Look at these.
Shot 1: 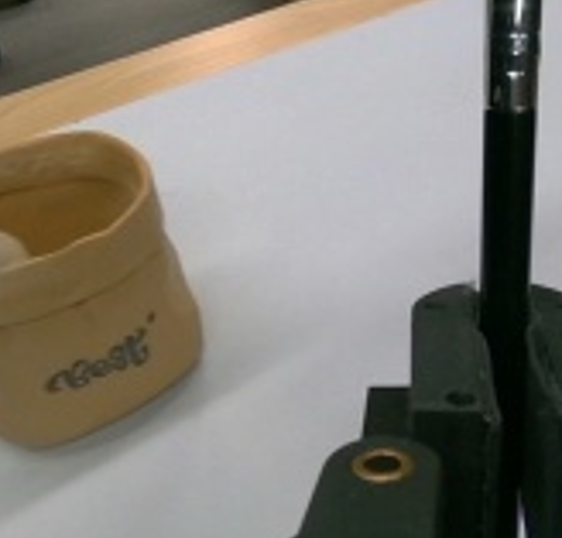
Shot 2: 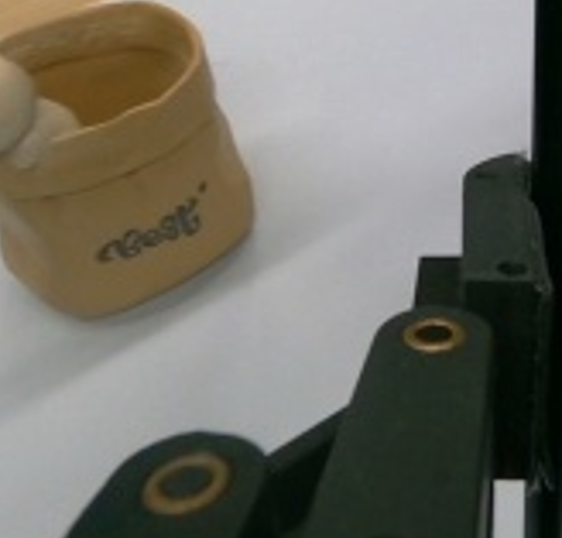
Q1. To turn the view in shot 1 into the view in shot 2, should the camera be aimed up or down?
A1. down

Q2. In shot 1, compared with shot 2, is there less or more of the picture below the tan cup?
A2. less

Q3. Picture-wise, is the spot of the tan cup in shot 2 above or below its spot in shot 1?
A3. above

